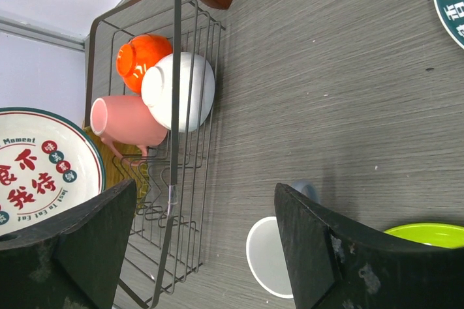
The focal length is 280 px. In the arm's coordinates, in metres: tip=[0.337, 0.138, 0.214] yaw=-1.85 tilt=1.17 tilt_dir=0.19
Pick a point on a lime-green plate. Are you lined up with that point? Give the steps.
Lime-green plate: at (434, 234)
Spot straight below the gripper: (350, 184)
Offset right in the image ≈ 0.067 m
Offset up in the image ≈ -0.039 m
Image right, in the arm's axes = (cos(yaw), sin(yaw)) = (cos(-1.85), sin(-1.85)) = (-0.276, -0.961)
Image up, in the arm's axes = (-sin(yaw), cos(yaw)) = (0.961, -0.276)
Move = offset right × image right + offset up × image up = 0.067 × (-0.276, -0.961) + (-0.039) × (0.961, -0.276) = (-0.056, -0.054) m
New position = tip + move = (0.337, 0.138) + (-0.056, -0.054) = (0.281, 0.084) m
Length of the move = √((-0.056)² + (-0.054)²) = 0.078 m
Lined up (within 0.02 m)? 0.078 ≥ 0.02, so no
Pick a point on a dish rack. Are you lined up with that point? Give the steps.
Dish rack: at (164, 247)
Spot straight below the gripper: (350, 184)
Offset right in the image ≈ -0.179 m
Offset up in the image ≈ -0.077 m
Image right, in the arm's axes = (cos(yaw), sin(yaw)) = (cos(-1.85), sin(-1.85)) = (-0.276, -0.961)
Image up, in the arm's axes = (-sin(yaw), cos(yaw)) = (0.961, -0.276)
Move = offset right × image right + offset up × image up = -0.179 × (-0.276, -0.961) + (-0.077) × (0.961, -0.276) = (-0.025, 0.193) m
New position = tip + move = (0.337, 0.138) + (-0.025, 0.193) = (0.312, 0.331) m
Length of the move = √((-0.025)² + 0.193²) = 0.195 m
Lined up (within 0.02 m)? 0.195 ≥ 0.02, so no
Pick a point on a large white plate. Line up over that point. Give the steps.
Large white plate: at (17, 165)
Spot straight below the gripper: (350, 184)
Offset right in the image ≈ -0.311 m
Offset up in the image ≈ 0.020 m
Image right, in the arm's axes = (cos(yaw), sin(yaw)) = (cos(-1.85), sin(-1.85)) = (-0.276, -0.961)
Image up, in the arm's axes = (-sin(yaw), cos(yaw)) = (0.961, -0.276)
Move = offset right × image right + offset up × image up = -0.311 × (-0.276, -0.961) + 0.020 × (0.961, -0.276) = (0.105, 0.293) m
New position = tip + move = (0.337, 0.138) + (0.105, 0.293) = (0.442, 0.431) m
Length of the move = √(0.105² + 0.293²) = 0.311 m
Already lined up (within 0.02 m)? 0.311 ≥ 0.02, so no
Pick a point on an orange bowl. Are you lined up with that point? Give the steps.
Orange bowl: at (143, 51)
Spot straight below the gripper: (350, 184)
Offset right in the image ≈ -0.275 m
Offset up in the image ≈ 0.205 m
Image right, in the arm's axes = (cos(yaw), sin(yaw)) = (cos(-1.85), sin(-1.85)) = (-0.276, -0.961)
Image up, in the arm's axes = (-sin(yaw), cos(yaw)) = (0.961, -0.276)
Move = offset right × image right + offset up × image up = -0.275 × (-0.276, -0.961) + 0.205 × (0.961, -0.276) = (0.273, 0.208) m
New position = tip + move = (0.337, 0.138) + (0.273, 0.208) = (0.610, 0.346) m
Length of the move = √(0.273² + 0.208²) = 0.343 m
Lined up (within 0.02 m)? 0.343 ≥ 0.02, so no
